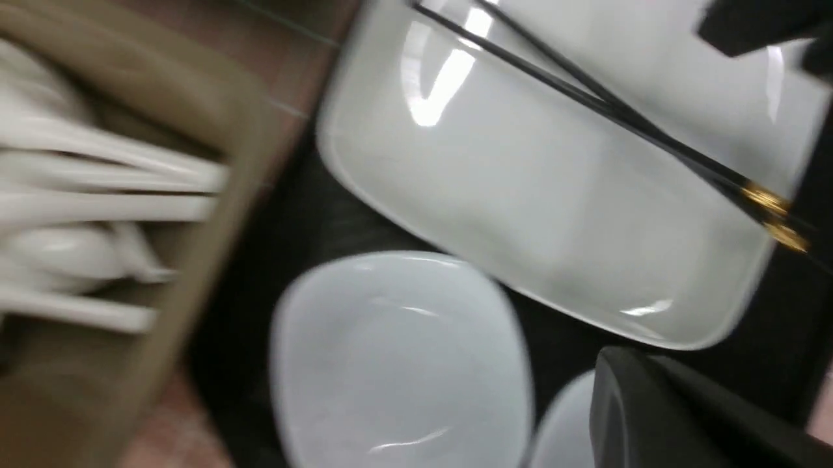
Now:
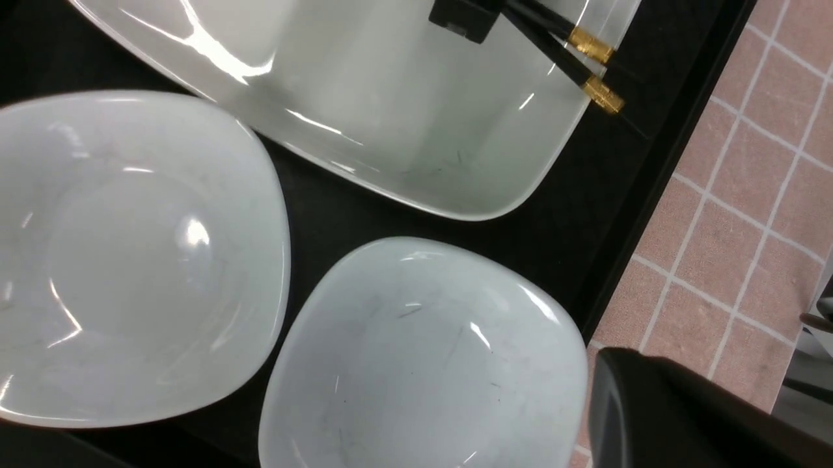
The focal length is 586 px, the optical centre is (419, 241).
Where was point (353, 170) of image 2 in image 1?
[568, 307]
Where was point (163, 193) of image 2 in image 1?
[421, 325]
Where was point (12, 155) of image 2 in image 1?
[325, 302]
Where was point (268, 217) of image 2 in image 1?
[507, 349]
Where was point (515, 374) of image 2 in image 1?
out of view
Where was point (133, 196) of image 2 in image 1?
[400, 327]
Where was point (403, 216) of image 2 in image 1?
[608, 343]
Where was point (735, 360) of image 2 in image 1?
out of view
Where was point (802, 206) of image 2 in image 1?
out of view
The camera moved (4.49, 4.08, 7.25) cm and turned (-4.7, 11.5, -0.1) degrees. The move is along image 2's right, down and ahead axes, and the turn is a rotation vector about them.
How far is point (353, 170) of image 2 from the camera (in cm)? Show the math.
Match in image 1: (568, 307)
Lens distortion: small
Without the rotation = (568, 307) rotated by (4.7, -11.5, 0.1) degrees = (447, 257)
Shift in x = 447 - 353 = 94 px
Pixels from centre = 447 - 419 = 28 px
Depth = (focal length × move right - pixels from centre × move ahead) / shift = (586 × 4.49 - 28 × 7.25) / 94 = (2631.14 - 203) / 94 = 2428.14 / 94 = 25.8 cm
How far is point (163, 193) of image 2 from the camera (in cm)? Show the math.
Match in image 1: (421, 325)
Lens distortion: small
Without the rotation = (421, 325) rotated by (4.7, -11.5, 0.1) degrees = (302, 277)
Shift in x = 302 - 163 = 139 px
Pixels from centre = 302 - 419 = -117 px
Depth = (focal length × move right - pixels from centre × move ahead) / shift = (586 × 4.49 - (-117) × 7.25) / 139 = (2631.14 - (-848.25)) / 139 = 3479.39 / 139 = 25.0 cm
